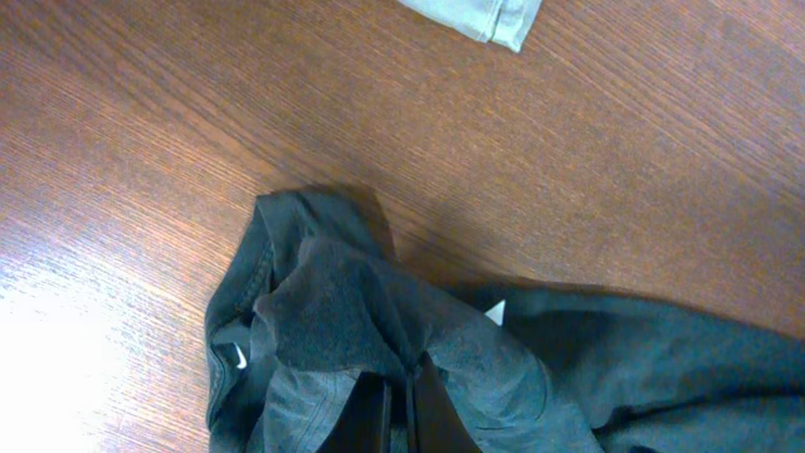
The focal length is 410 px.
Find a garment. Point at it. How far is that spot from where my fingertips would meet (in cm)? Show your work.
Where the fingertips would meet: pixel (399, 372), depth ≈ 9.5 cm
Garment: pixel (610, 373), depth ≈ 29.2 cm
Forward = object depth - fingertip depth = 29.2 - 9.5 = 19.7 cm
Right of the fingertips ≈ 15.0 cm
Down from the fingertips ≈ 7.1 cm
Distance = √(forward² + right² + down²) = √(19.7² + 15.0² + 7.1²) = 25.8 cm
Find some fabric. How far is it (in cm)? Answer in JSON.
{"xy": [496, 20], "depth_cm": 27.9}
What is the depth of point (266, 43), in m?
0.28
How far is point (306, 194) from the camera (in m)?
0.27
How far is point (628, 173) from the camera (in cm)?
30.6
